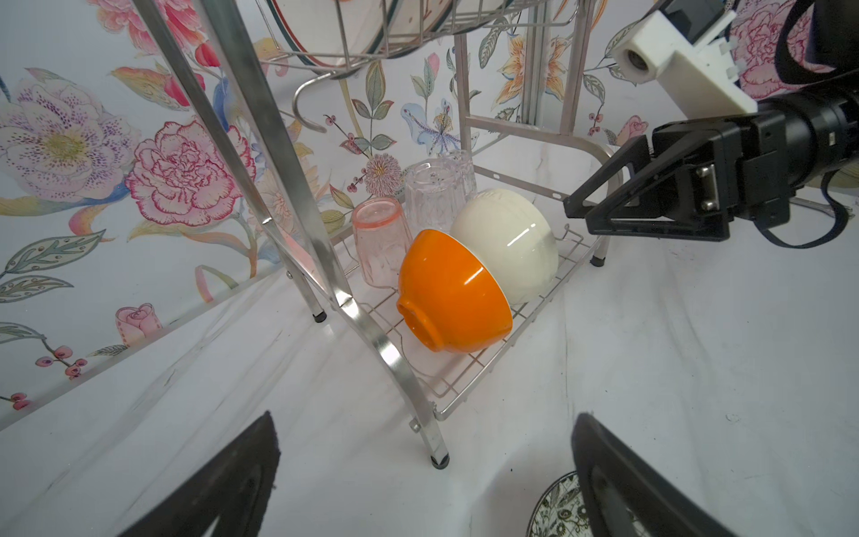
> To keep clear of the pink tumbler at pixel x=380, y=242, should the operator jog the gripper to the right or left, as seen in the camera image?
Right
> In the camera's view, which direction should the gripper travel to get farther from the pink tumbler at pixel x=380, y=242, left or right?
Right
